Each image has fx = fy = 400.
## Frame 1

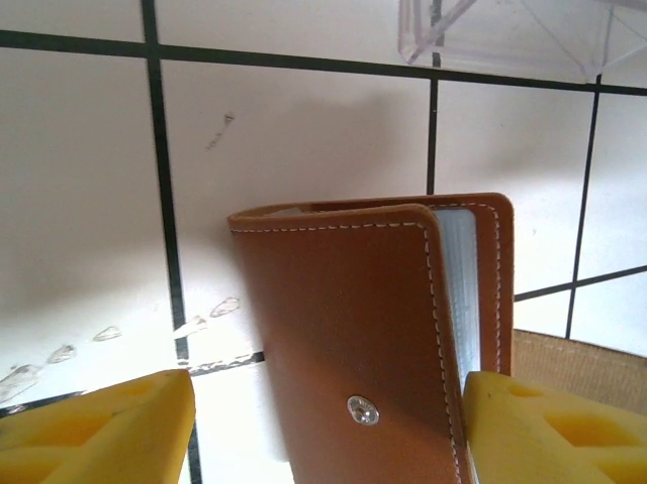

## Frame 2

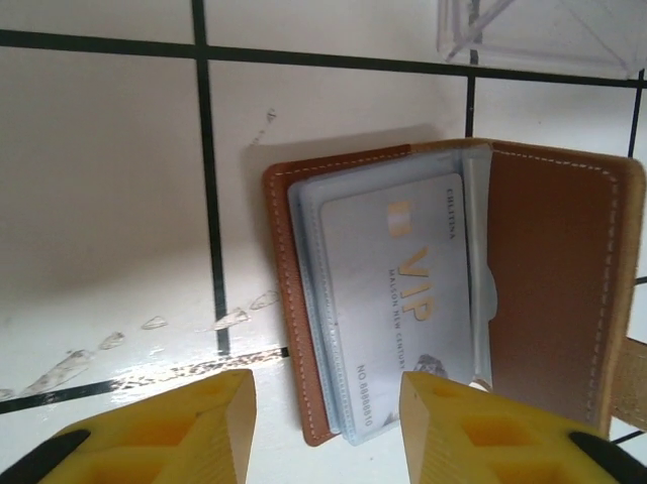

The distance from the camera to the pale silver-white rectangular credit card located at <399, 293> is 0.143 metres.
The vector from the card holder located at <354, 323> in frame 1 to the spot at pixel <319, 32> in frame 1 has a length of 0.095 metres.
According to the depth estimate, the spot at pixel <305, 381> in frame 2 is 0.142 metres from the camera.
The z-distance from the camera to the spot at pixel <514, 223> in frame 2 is 0.131 metres.
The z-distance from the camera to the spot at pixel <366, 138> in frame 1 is 0.145 metres.
